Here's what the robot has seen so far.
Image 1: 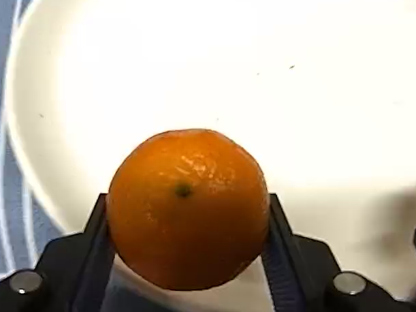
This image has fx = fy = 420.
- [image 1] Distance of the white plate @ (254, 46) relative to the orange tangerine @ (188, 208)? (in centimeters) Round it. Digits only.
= 15
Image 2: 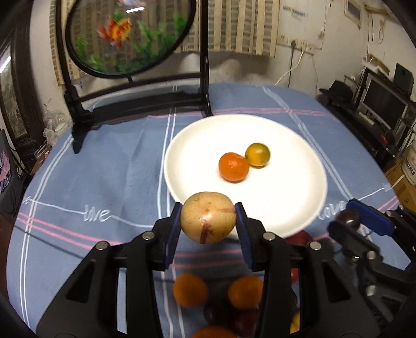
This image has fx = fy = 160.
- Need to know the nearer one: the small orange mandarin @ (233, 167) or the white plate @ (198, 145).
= small orange mandarin
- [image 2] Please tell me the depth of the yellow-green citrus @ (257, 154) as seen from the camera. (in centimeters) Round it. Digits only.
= 24
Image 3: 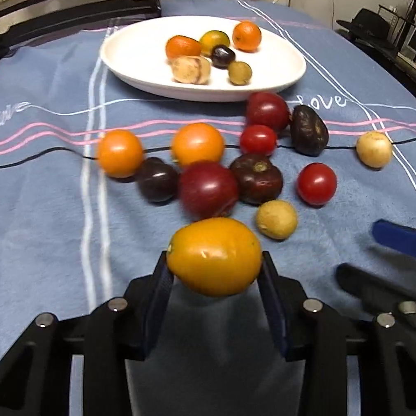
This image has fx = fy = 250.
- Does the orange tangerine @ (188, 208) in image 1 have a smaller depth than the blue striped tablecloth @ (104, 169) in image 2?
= Yep.
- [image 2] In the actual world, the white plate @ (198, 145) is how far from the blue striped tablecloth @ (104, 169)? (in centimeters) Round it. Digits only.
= 18
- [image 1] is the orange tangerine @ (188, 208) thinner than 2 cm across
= Nope.
